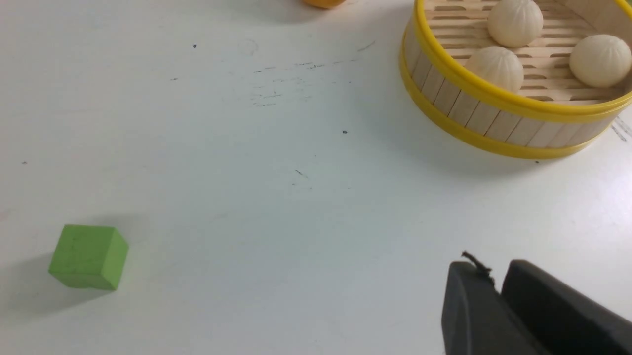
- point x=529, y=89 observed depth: 406 mm
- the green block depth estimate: 289 mm
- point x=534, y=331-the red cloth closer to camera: no red cloth visible
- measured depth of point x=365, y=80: 441 mm
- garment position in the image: not in this picture
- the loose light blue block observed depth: no loose light blue block visible
